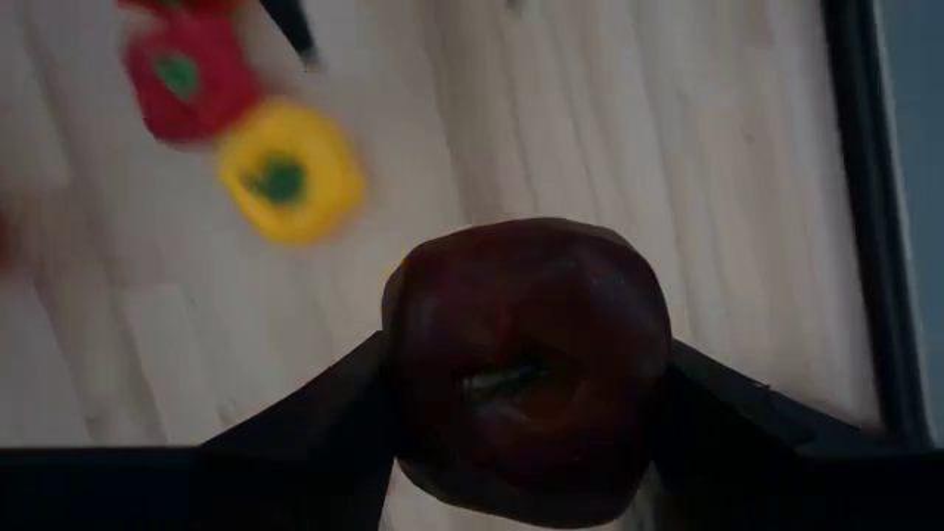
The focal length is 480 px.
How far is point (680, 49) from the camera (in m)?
0.33
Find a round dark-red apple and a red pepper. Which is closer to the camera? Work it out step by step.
Round dark-red apple: pixel (525, 316), depth ≈ 8.3 cm
Red pepper: pixel (185, 61), depth ≈ 25.0 cm
Depths: 8.3 < 25.0
Answer: round dark-red apple
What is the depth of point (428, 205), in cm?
33.2
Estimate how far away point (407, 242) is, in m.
0.33
